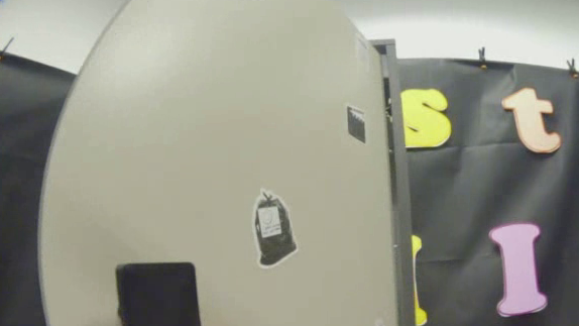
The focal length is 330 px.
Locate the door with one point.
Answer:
(212,276)

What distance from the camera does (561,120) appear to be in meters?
0.799

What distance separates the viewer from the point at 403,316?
31.9 centimetres

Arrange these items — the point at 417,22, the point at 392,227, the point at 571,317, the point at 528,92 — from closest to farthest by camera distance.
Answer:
the point at 392,227, the point at 571,317, the point at 528,92, the point at 417,22

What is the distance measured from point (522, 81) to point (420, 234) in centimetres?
76.3

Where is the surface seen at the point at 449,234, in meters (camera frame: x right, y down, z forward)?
(0.440, 0.214, 0.791)

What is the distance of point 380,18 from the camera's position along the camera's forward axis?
1305 millimetres

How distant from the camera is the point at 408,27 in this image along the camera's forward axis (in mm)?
1226

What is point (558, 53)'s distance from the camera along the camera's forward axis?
2.980 ft

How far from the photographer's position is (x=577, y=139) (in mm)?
746

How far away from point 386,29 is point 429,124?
600 mm

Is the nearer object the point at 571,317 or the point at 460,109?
the point at 571,317

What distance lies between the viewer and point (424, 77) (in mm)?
1076

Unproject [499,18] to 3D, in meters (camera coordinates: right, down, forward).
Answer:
(0.820, -0.811, 1.076)

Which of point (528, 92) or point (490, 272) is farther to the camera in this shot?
point (528, 92)

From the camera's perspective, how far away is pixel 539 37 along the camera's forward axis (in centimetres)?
96.9

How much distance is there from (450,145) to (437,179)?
0.140 metres

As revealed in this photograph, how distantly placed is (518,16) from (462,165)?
94.0 centimetres
